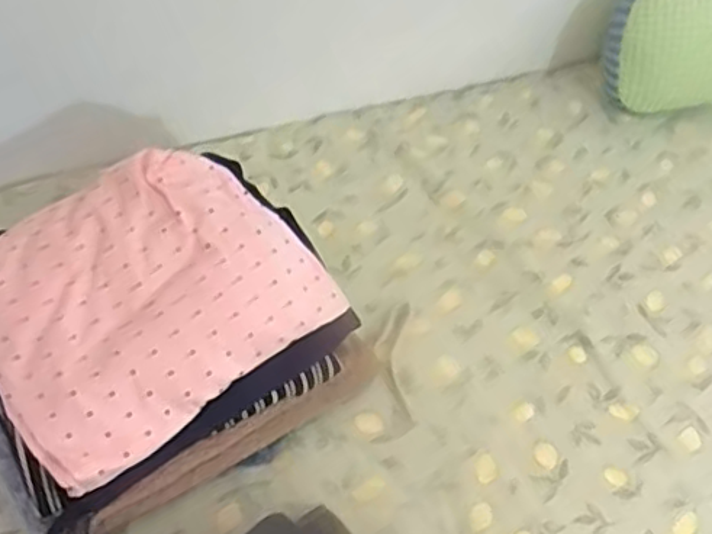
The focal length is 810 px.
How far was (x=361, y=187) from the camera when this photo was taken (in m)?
0.94

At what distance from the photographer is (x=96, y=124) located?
2.965ft

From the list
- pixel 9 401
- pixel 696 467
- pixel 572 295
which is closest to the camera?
pixel 9 401

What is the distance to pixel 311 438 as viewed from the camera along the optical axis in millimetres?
766

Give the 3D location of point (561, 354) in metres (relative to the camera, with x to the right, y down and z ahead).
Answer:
(0.212, 0.090, 0.845)

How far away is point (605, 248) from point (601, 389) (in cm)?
17.7

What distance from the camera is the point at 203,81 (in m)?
0.92

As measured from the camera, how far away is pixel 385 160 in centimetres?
96.7

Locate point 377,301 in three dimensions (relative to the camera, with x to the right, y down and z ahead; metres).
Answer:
(0.023, 0.036, 0.850)

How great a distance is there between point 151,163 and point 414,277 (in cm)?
31.5

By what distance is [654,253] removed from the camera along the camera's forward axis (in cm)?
92.4

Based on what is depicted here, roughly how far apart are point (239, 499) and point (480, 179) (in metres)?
0.47

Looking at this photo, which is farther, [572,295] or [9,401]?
[572,295]

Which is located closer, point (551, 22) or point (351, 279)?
point (351, 279)

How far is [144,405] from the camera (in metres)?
0.62

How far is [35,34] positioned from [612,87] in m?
0.68

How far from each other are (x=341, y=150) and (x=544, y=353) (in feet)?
1.10

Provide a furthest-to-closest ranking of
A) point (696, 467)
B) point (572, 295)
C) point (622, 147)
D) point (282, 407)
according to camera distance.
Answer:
1. point (622, 147)
2. point (572, 295)
3. point (696, 467)
4. point (282, 407)

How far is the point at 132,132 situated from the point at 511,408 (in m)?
0.52

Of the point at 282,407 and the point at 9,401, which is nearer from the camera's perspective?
the point at 9,401

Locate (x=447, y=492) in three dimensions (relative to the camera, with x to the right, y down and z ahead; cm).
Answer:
(8.4, 20.8, 75.0)

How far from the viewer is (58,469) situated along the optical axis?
0.60 m

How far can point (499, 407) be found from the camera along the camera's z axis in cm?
80.7
